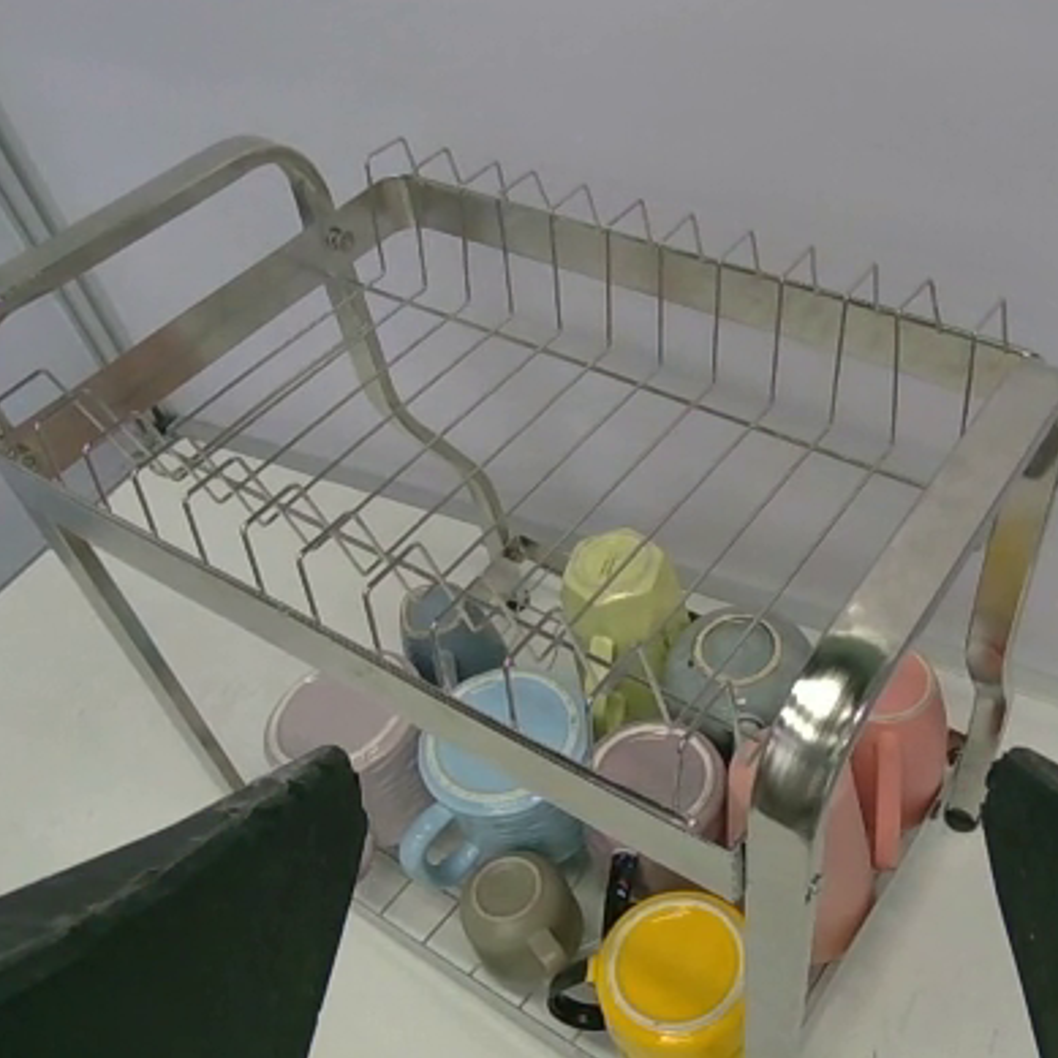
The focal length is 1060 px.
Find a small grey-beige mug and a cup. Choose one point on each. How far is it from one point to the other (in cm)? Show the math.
Small grey-beige mug: pixel (520, 912), depth ≈ 57.2 cm
Cup: pixel (907, 741), depth ≈ 57.4 cm
Offset across the image ≈ 22.8 cm
Depth offset = 57.4 - 57.2 = 0.2 cm
Total distance = √(offset across the image² + depth offset²) = √(22.8² + 0.2²) = 22.8 cm
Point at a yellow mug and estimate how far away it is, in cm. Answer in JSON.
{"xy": [664, 972], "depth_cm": 51.1}
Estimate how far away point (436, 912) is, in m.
0.681
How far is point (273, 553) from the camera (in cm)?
90.7
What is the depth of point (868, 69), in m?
0.517
